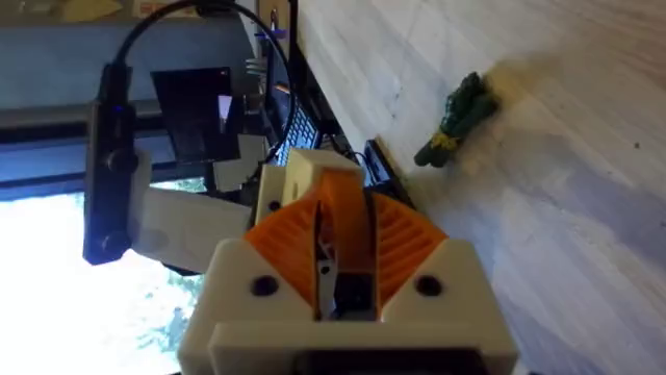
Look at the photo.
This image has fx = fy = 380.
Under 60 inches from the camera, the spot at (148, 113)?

No

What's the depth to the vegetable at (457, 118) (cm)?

About 30.6 centimetres.

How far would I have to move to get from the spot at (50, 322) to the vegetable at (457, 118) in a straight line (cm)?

Best guess: 291.1 centimetres.

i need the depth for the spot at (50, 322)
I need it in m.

Approximately 2.343 metres.

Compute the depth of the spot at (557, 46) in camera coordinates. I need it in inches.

Around 9.3 inches.

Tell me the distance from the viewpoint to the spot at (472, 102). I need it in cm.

Depth: 29.5 centimetres.

